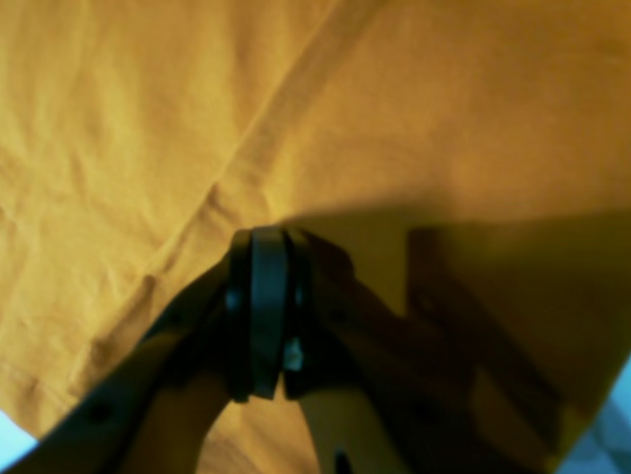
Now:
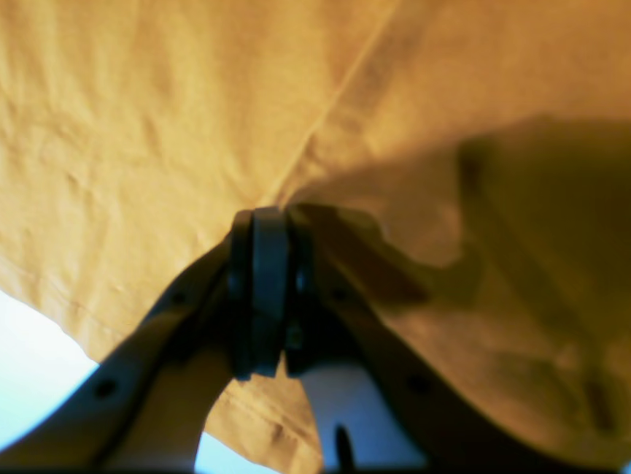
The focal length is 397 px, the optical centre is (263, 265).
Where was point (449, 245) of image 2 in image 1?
moved
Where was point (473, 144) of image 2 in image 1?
moved
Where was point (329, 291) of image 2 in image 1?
on the gripper
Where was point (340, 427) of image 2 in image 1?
on the gripper
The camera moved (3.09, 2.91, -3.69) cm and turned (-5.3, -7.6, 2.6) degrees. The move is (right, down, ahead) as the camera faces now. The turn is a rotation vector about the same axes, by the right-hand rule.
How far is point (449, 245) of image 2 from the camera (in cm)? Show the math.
Same point in image 1: it moved, so can't triangulate
Estimated depth ≈ 11.2 cm
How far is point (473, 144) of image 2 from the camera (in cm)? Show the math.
Same point in image 1: it moved, so can't triangulate
Estimated depth ≈ 10.1 cm
